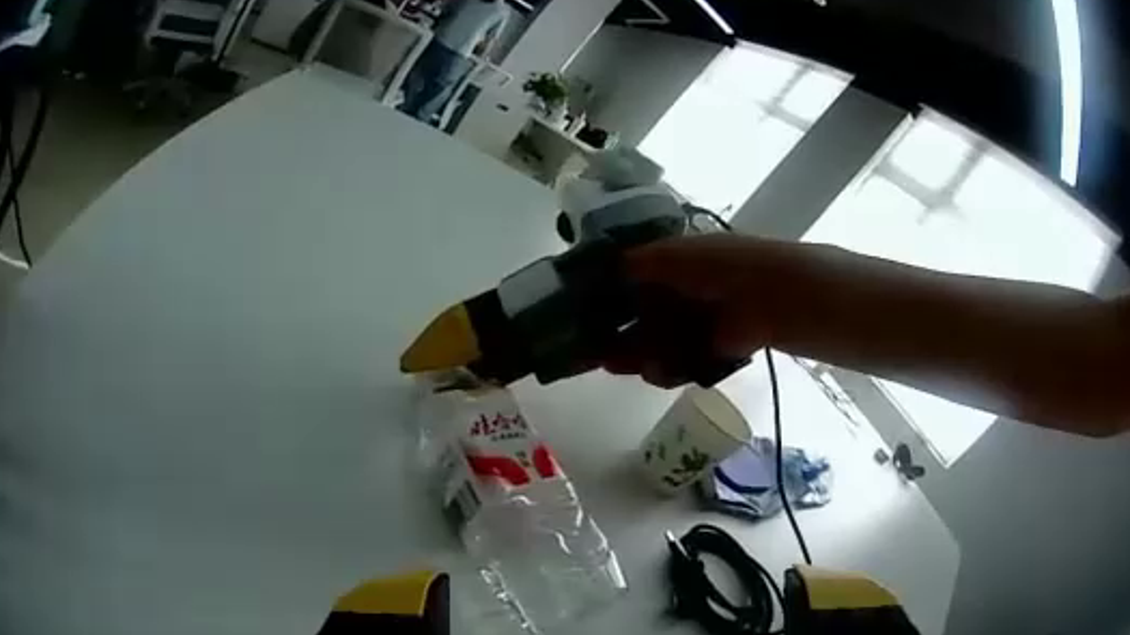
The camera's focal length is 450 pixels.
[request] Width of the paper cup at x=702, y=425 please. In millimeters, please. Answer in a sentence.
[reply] The paper cup at x=702, y=425 has a width of 55 mm.
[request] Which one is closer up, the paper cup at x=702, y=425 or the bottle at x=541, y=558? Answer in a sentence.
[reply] From the camera's viewpoint, the closer of the paper cup at x=702, y=425 and the bottle at x=541, y=558 is the bottle.
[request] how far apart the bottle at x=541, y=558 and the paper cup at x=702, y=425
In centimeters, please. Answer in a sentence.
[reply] The Euclidean distance from the bottle at x=541, y=558 to the paper cup at x=702, y=425 measures 17.2 cm.
